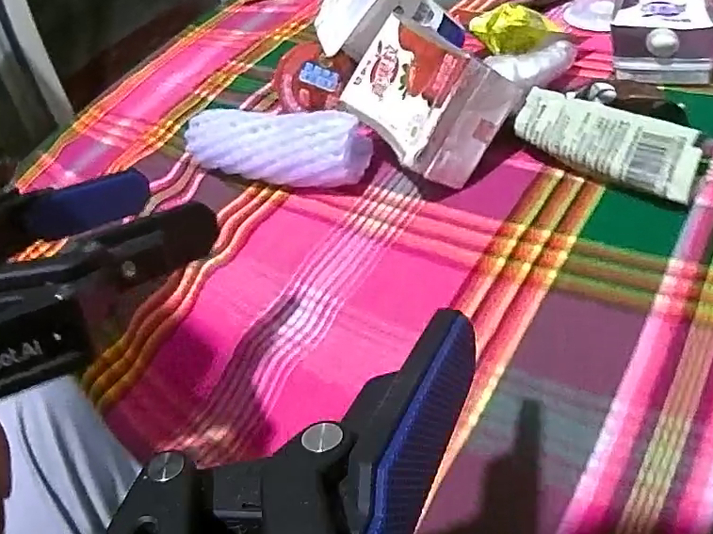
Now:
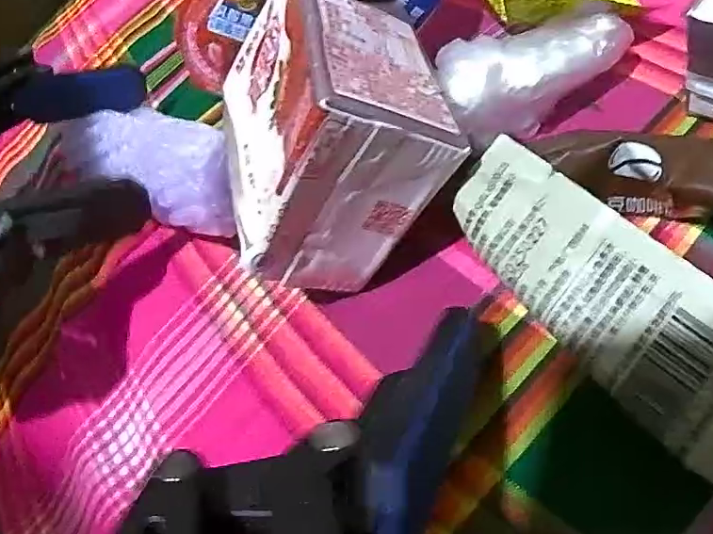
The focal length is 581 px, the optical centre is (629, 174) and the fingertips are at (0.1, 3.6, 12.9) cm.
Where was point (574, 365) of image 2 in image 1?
[600, 175]
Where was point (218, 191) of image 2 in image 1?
[349, 154]
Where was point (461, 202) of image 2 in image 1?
[520, 121]
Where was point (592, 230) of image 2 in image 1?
[592, 113]
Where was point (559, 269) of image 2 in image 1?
[581, 133]
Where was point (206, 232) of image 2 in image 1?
[337, 184]
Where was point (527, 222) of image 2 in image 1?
[559, 119]
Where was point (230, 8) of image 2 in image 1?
[315, 66]
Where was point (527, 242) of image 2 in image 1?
[561, 127]
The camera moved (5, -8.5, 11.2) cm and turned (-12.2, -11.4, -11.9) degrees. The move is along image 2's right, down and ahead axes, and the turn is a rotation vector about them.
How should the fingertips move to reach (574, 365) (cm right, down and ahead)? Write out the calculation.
Match in image 1: (600, 175)
Lens distortion: small
Corrected for the turn = (600, 175) rotated by (12.2, 11.4, 11.9) degrees = (730, 55)
Shift in y = 55 - 365 = -310 px
Pixels from centre = 55 - 174 = -119 px
Depth = (focal length · move down - pixels from centre · move ahead) / shift = (581 · (-8.5) - (-119) · 11.2) / (-310) = (-4938.5 - (-1332.8)) / (-310) = -3605.7 / (-310) = 11.6 cm
Right of the camera ≈ -1.2 cm
Down from the camera ≈ 4.0 cm
Offset = (right, down, depth) - fingertips = (-1.2, 4.0, 11.6) - (0.1, 3.6, 12.9) = (-1.3, 0.4, -1.3) cm
Is that point where the fingertips would close? yes
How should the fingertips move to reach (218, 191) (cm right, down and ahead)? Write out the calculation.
Match in image 1: (349, 154)
Lens distortion: too large to triangulate
Depth ≈ 12.7 cm
Right of the camera ≈ -11.0 cm
Down from the camera ≈ 0.4 cm
Offset = (right, down, depth) - fingertips = (-11.0, 0.4, 12.7) - (0.1, 3.6, 12.9) = (-11.1, -3.2, -0.2) cm
Is that point where the fingertips would close? no
